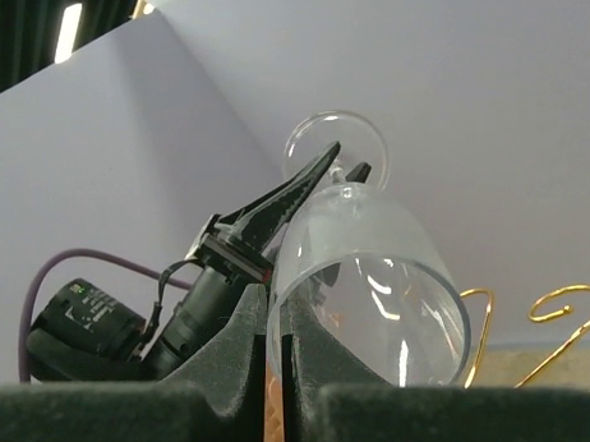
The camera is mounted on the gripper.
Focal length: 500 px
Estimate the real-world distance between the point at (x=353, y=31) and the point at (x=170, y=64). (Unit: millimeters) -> 425 mm
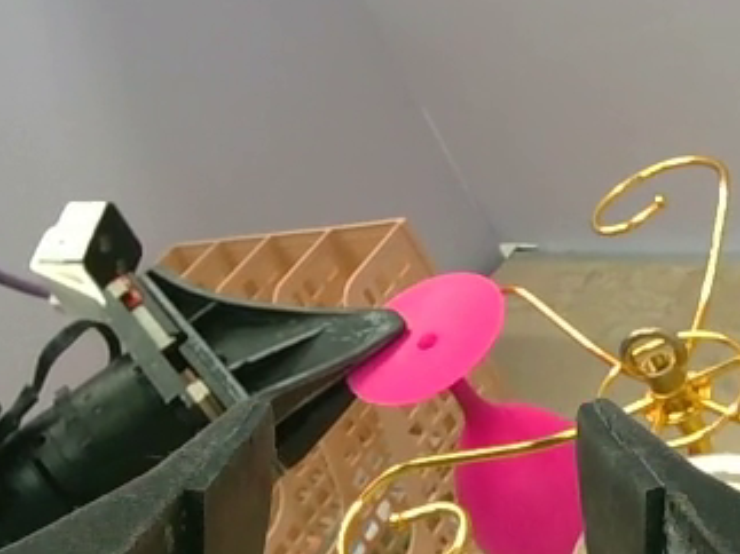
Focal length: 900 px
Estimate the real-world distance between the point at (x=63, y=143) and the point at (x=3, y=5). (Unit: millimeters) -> 122 mm
